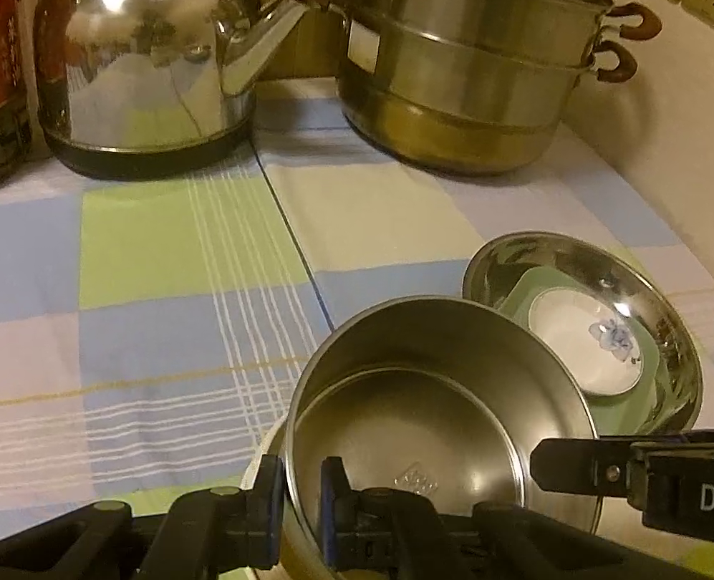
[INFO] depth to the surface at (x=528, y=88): 0.473 metres
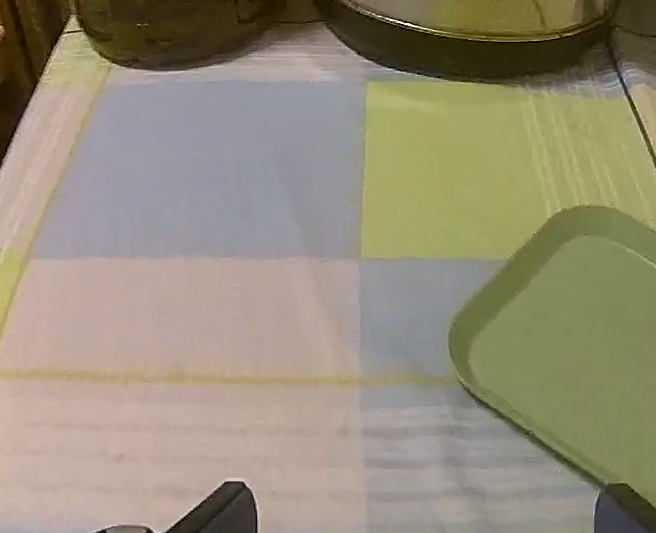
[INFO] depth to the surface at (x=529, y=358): 0.331 metres
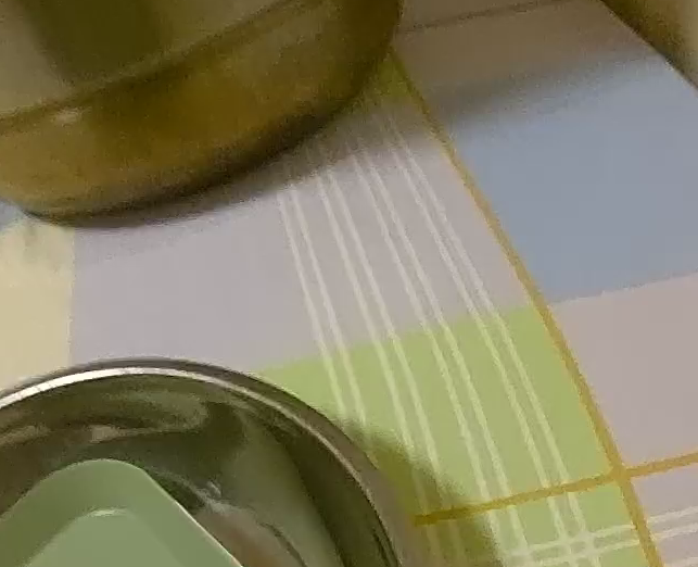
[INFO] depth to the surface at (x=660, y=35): 0.386 metres
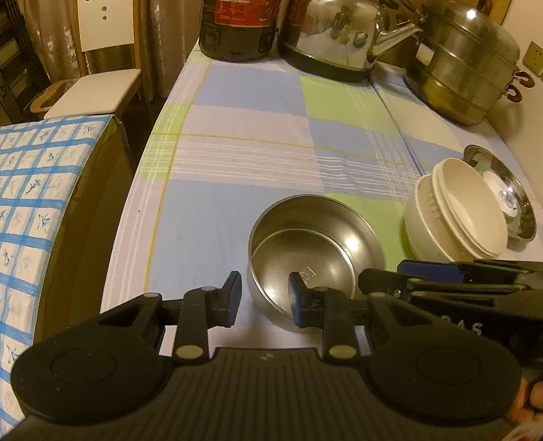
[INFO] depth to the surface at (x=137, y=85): 1.011 metres
